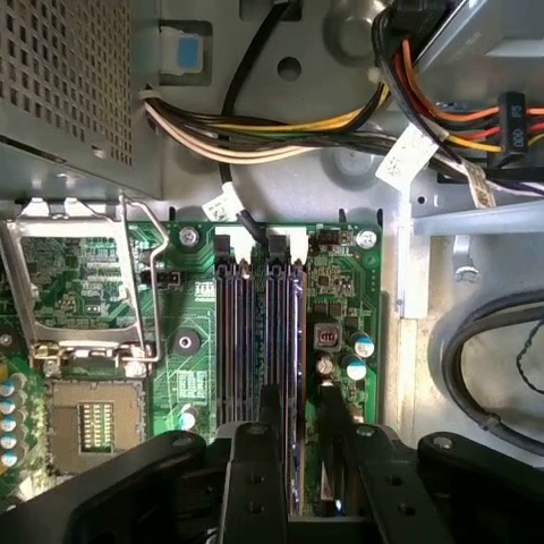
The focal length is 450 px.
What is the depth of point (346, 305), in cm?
18.6
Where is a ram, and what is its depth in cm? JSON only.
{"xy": [298, 340], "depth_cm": 17.5}
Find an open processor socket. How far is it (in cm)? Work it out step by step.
Pixel: (94, 426)
Edge pixels: (49, 427), (144, 427)
Size in the image = 144 − 49 = 95 px
Physical size ≈ 4.0 cm
Depth = focal length × physical size / size in the image = 450 × 4.0 / 95 = 18.9 cm
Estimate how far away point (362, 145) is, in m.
0.178
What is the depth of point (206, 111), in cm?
18.7
